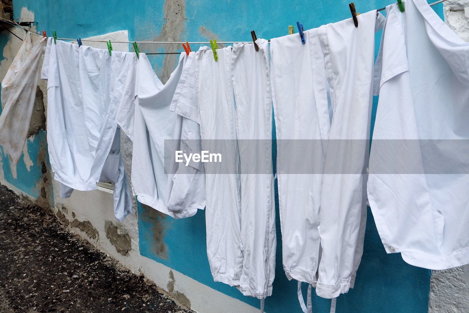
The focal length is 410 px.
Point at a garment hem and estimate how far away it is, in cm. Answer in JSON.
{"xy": [335, 287], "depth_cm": 138.1}
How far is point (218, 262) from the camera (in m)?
1.770
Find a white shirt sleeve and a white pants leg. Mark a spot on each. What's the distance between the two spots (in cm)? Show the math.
White shirt sleeve: pixel (129, 102), depth ≈ 194.5 cm
White pants leg: pixel (346, 152), depth ≈ 135.9 cm
Offset in the image plane ≈ 91.2 cm
Depth offset = 194.5 - 135.9 = 58.6 cm
Total distance = sqrt(offset in the image plane^2 + depth offset^2) = sqrt(91.2^2 + 58.6^2) = 108.4 cm
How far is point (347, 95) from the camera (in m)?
1.336
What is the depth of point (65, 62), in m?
2.181
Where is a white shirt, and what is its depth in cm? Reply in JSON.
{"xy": [85, 115], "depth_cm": 214.5}
